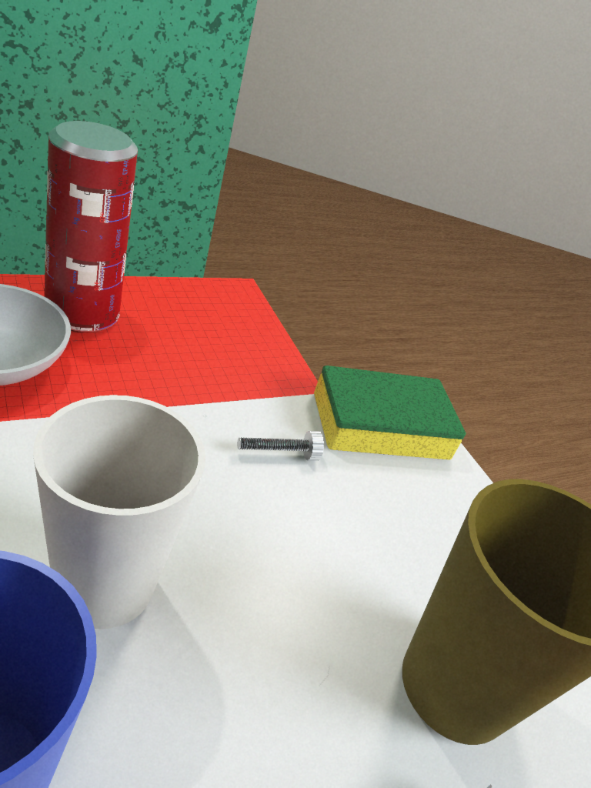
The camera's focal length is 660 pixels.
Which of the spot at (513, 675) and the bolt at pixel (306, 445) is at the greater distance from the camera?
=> bolt at pixel (306, 445)
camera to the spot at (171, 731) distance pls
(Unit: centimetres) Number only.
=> 27.7
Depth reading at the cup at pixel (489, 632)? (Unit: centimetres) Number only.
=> 25.3
